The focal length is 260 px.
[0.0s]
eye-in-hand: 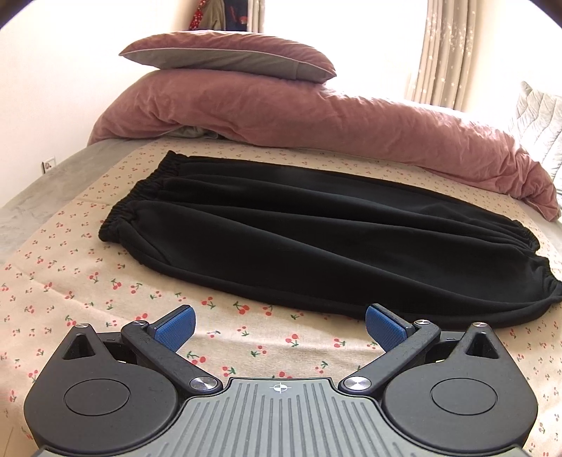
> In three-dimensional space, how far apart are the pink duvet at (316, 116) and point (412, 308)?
49.7 cm
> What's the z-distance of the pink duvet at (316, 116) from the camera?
57.8 cm
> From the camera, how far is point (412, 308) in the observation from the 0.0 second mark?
26.2 cm
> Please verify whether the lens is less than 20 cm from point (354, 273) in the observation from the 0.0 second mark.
no
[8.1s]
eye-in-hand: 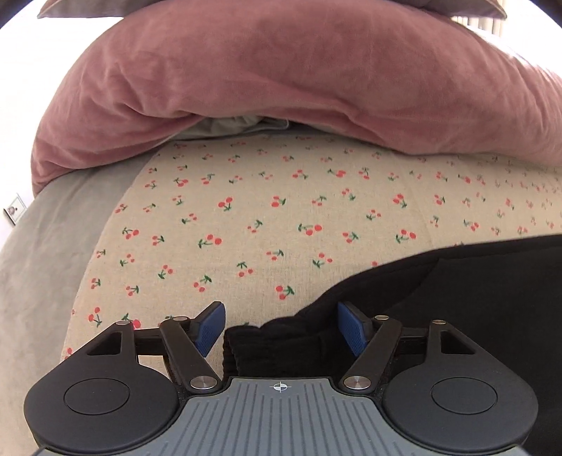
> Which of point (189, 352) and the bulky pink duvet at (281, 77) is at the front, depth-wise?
point (189, 352)
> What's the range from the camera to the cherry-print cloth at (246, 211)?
21.8 cm
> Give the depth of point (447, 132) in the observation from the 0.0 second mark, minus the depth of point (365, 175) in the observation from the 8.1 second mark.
36.4 cm
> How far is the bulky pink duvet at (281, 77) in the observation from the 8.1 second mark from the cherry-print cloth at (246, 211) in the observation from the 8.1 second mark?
12.7 cm
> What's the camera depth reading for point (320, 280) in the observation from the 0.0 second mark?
27.8 cm
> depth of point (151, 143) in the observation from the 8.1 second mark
26.8 cm
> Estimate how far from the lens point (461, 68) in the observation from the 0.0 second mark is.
164.3 cm
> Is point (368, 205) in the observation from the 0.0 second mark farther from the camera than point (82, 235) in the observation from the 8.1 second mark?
yes
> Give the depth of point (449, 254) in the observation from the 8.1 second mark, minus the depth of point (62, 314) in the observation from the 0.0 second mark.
-5.0 cm
